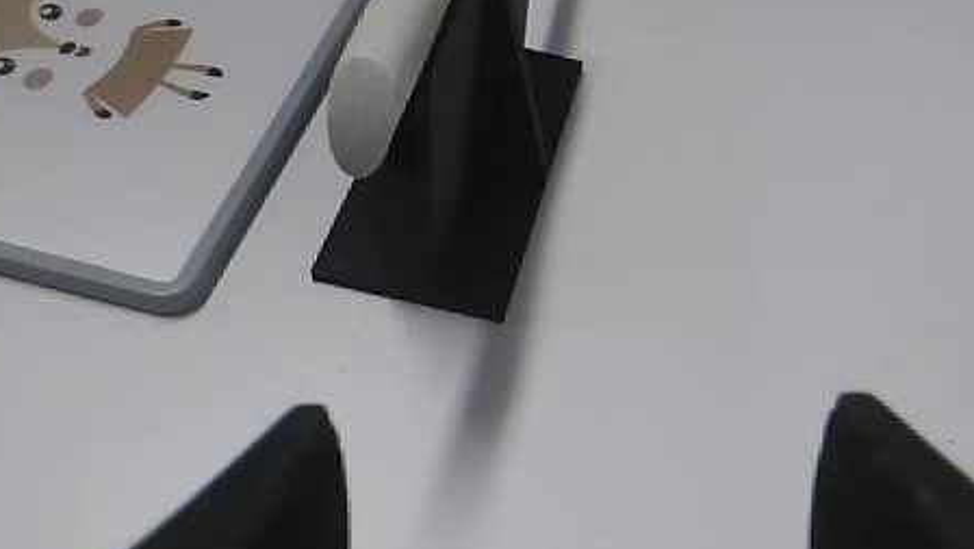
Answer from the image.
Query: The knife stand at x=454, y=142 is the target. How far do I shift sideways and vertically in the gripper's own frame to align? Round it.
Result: 4 cm left, 5 cm down
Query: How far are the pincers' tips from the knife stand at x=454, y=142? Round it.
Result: 28 cm
